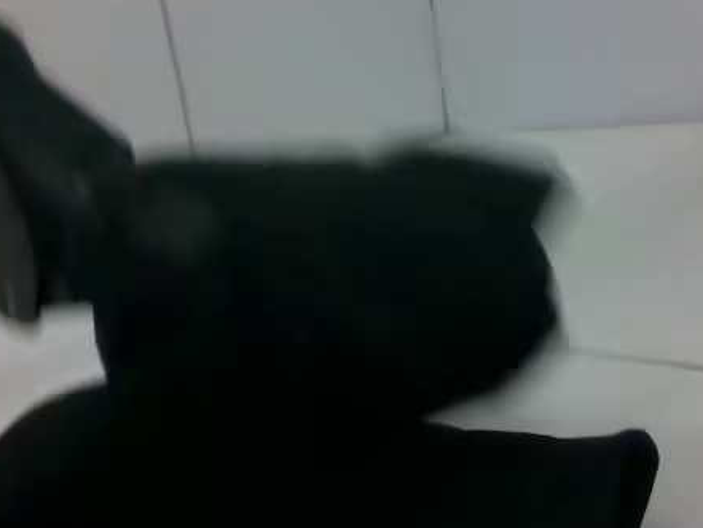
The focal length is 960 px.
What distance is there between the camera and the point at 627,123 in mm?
1140

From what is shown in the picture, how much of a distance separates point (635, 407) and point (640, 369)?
0.044 m

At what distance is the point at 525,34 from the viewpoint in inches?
46.68

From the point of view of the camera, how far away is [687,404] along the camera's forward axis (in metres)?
0.438

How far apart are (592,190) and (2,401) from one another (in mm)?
541

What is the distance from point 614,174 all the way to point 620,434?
561 mm

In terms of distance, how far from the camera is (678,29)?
3.503 ft

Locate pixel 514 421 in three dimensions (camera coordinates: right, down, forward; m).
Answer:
(0.074, 0.072, 0.448)

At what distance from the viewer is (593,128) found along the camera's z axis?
117.0 centimetres

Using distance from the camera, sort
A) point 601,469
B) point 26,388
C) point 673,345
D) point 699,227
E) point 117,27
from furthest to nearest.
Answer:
point 117,27 > point 699,227 > point 26,388 > point 673,345 > point 601,469

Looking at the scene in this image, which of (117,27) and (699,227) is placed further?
(117,27)

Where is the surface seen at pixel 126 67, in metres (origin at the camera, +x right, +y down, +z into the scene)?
(-0.223, -0.195, 0.951)

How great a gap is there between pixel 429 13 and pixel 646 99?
0.305m

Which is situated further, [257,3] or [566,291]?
[257,3]

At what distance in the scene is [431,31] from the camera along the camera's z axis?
4.125ft

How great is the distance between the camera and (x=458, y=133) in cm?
129.3

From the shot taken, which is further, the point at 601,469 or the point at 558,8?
the point at 558,8

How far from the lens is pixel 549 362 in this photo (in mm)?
509

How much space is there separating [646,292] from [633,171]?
36.5 cm

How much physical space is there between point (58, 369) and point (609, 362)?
0.356 m

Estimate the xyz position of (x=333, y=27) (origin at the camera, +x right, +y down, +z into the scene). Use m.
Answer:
(-0.021, -0.280, 1.138)

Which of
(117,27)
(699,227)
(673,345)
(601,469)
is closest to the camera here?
(601,469)

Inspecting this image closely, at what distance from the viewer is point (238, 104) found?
1.050m
